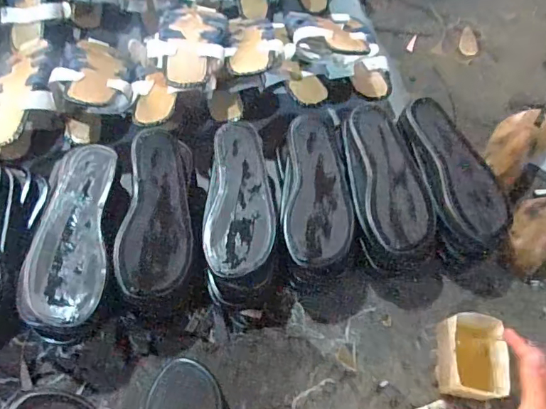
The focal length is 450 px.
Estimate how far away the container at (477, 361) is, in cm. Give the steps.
Opposite edges: (472, 312), (472, 399)
Real size ≈ 11.4 cm
Size in pixels = 399 - 312 = 87 px
Depth = focal length · real size / size in pixels = 450 · 11.4 / 87 = 59.0 cm
